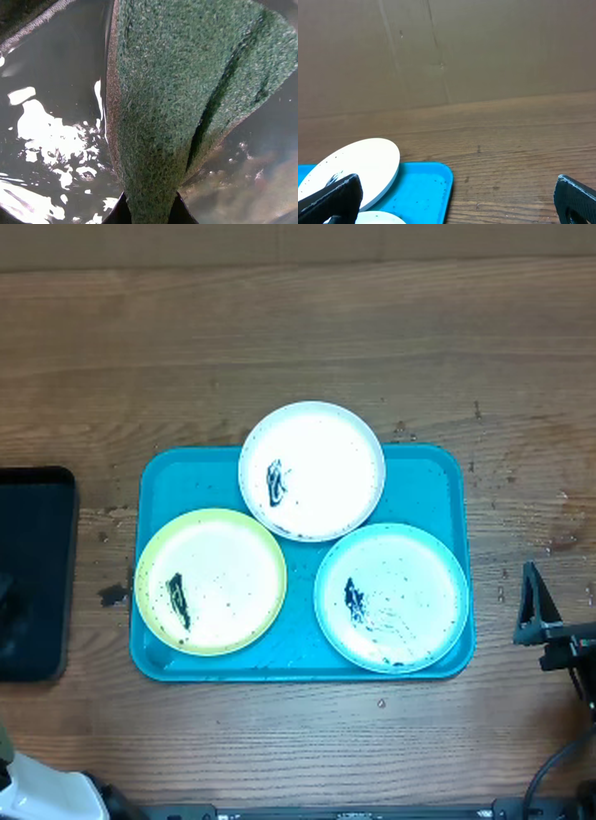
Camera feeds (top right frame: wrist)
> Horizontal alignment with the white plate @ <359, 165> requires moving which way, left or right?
Left.
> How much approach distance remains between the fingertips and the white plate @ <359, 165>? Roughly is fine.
0.25 meters.
